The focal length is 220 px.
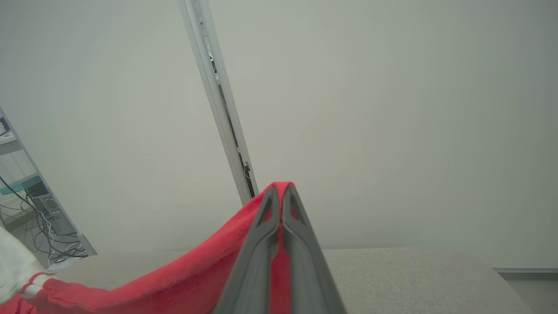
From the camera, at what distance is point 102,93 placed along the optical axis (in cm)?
70.2

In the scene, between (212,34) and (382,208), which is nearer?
(212,34)

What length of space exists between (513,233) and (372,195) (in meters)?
0.382

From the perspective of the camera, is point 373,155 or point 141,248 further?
point 141,248

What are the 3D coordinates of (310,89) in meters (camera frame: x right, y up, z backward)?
(0.082, 0.220, -0.560)

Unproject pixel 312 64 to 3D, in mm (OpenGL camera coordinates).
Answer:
(83, 274, -535)

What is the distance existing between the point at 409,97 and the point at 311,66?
0.246 meters

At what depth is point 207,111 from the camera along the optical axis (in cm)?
64.5

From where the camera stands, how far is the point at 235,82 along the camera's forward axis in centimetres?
60.2

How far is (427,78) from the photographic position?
48.4 cm

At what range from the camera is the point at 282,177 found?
671 millimetres

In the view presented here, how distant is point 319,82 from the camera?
54.7 centimetres

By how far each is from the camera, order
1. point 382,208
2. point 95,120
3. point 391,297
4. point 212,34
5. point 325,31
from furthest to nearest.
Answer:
point 95,120 > point 382,208 > point 212,34 > point 325,31 > point 391,297

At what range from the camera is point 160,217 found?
0.884 m

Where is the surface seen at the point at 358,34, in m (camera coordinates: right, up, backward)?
(0.183, 0.319, -0.487)

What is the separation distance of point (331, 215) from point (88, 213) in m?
1.119

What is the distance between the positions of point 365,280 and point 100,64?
3.075ft

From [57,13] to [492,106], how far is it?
122.4 cm

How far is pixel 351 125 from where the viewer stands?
0.569 meters

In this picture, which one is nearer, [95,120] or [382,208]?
[382,208]

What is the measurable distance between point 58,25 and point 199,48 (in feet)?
1.648

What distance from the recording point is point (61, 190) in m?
0.982

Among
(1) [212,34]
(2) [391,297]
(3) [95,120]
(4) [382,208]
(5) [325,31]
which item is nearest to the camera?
(2) [391,297]
